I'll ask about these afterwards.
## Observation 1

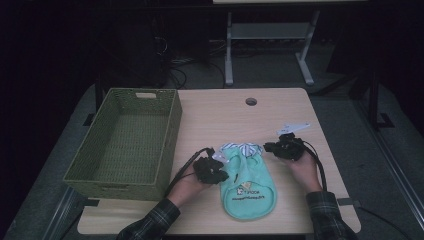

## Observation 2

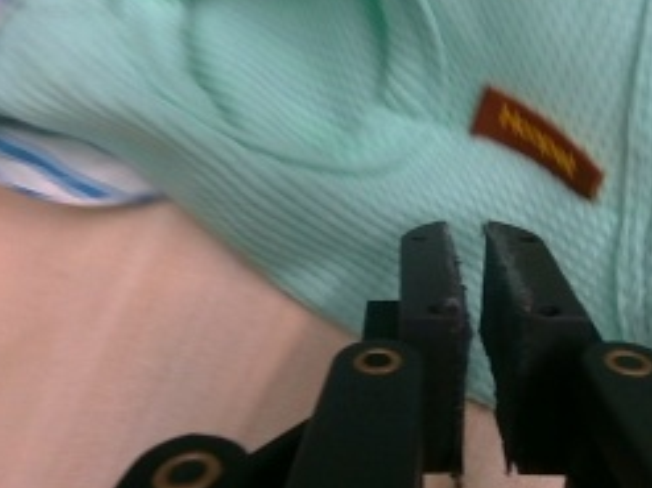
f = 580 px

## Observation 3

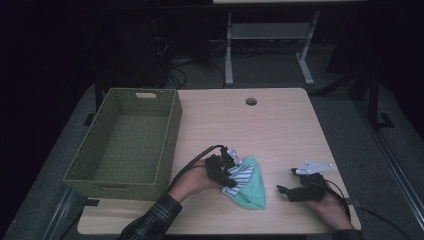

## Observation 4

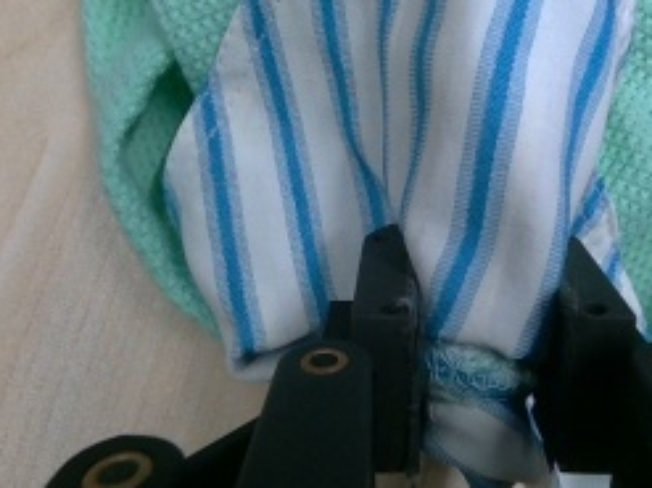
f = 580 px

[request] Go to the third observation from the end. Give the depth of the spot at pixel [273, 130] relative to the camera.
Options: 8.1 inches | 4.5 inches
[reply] 4.5 inches
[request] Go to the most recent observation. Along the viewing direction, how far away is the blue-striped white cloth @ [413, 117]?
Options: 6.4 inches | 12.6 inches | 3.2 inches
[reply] 3.2 inches
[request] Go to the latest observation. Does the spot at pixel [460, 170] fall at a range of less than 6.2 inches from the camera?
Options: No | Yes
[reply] Yes
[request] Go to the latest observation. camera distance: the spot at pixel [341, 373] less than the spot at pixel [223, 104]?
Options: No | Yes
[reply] Yes
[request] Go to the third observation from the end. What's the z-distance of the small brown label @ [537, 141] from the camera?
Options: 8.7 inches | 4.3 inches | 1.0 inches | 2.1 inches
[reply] 4.3 inches
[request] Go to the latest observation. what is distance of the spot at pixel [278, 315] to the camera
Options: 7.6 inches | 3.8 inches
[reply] 3.8 inches
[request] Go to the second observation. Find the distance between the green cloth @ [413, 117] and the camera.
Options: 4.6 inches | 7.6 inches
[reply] 4.6 inches
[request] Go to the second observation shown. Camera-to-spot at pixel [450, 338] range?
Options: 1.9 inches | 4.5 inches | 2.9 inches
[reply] 2.9 inches
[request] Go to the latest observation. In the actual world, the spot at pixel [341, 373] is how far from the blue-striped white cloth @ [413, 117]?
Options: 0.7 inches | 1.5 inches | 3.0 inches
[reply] 1.5 inches
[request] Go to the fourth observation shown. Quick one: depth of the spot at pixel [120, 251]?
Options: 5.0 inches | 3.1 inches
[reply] 5.0 inches
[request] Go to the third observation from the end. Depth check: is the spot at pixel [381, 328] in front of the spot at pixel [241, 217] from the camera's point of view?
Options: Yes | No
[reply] Yes
